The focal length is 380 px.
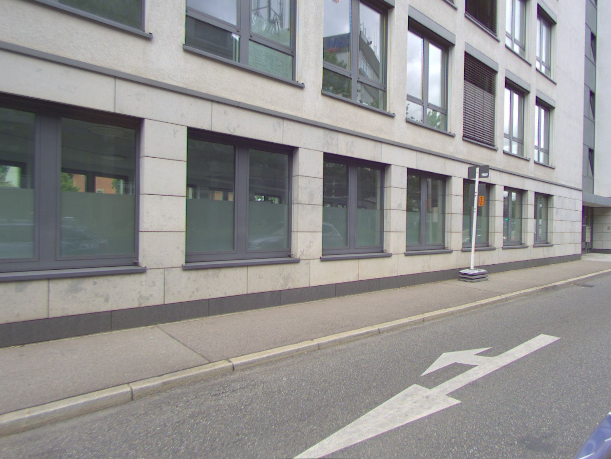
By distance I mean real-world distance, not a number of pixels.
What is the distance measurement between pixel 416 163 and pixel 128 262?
6.77m

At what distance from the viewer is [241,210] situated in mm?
6462

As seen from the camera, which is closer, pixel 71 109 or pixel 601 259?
pixel 71 109

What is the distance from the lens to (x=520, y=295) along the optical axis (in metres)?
8.57

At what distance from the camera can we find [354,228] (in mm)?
8191

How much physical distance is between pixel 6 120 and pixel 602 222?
28481 mm

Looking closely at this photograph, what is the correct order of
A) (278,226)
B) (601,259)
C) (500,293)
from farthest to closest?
(601,259) → (500,293) → (278,226)

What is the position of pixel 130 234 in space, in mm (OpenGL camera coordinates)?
(-2447, -67, -5399)

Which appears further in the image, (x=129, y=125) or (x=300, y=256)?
(x=300, y=256)

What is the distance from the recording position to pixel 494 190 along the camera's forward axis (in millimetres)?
12088

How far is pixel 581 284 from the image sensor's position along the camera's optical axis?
1037 centimetres

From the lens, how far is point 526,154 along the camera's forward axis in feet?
45.4

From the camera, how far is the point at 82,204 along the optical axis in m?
5.05

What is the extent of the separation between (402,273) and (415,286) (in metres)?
0.43

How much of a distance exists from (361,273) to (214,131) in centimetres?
407

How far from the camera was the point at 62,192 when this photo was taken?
491 centimetres

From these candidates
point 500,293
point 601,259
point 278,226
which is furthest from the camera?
point 601,259

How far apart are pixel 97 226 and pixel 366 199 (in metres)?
5.30

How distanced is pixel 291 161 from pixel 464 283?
18.0 feet

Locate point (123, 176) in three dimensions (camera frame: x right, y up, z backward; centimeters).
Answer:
(-251, 71, -530)

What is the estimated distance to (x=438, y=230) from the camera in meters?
10.4

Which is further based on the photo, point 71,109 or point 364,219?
point 364,219

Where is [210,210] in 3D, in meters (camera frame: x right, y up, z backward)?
(-1.52, 0.29, -6.12)
